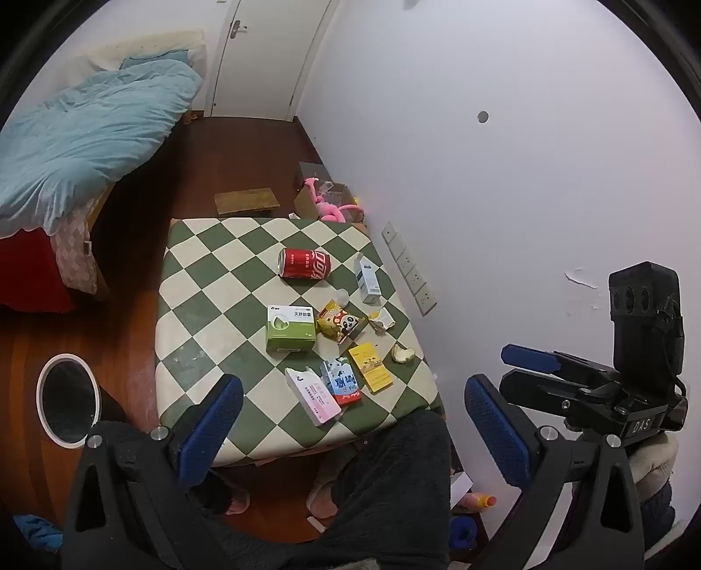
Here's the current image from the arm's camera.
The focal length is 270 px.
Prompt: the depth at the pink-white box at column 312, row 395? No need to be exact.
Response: 43 centimetres

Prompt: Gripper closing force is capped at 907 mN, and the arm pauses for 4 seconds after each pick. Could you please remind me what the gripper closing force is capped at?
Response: 907 mN

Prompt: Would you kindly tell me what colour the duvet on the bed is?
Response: The duvet is light blue.

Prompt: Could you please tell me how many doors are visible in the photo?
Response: One door

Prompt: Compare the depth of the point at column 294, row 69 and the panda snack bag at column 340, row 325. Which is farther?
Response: the point at column 294, row 69

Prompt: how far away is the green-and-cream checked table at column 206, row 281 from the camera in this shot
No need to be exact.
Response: 51 centimetres

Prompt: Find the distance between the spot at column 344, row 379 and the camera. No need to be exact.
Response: 48 centimetres

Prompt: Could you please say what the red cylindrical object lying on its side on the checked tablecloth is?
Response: A drink can

